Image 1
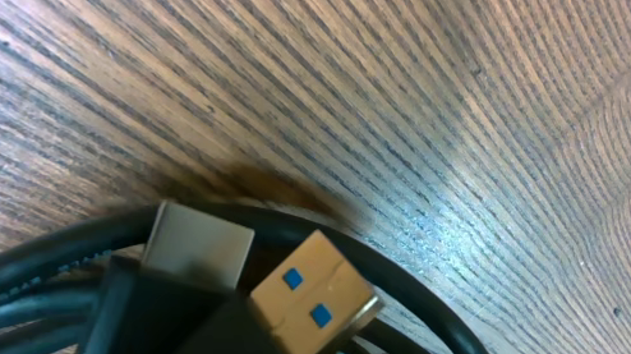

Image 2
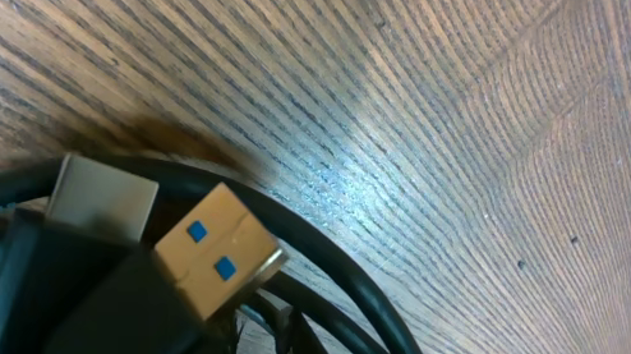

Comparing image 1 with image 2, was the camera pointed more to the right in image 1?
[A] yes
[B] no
B
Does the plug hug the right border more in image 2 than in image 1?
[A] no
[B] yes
A
